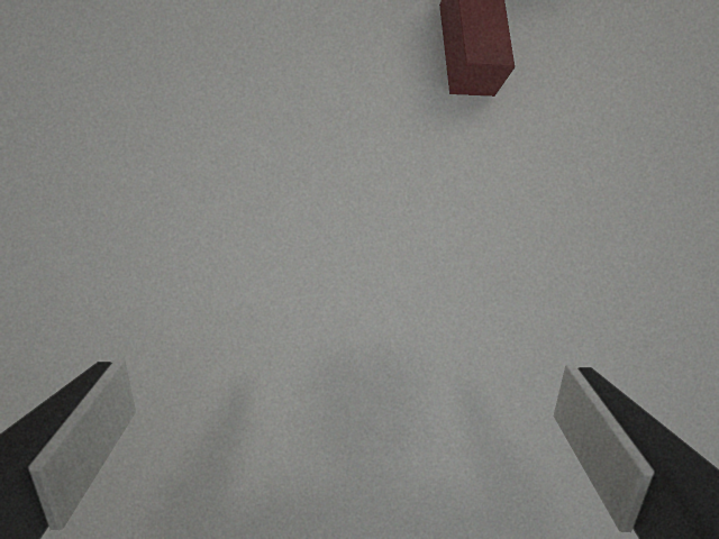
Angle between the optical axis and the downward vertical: 17°
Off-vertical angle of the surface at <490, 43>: 90°
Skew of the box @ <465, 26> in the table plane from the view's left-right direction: 87°
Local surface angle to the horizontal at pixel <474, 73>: 90°
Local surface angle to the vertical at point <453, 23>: 0°
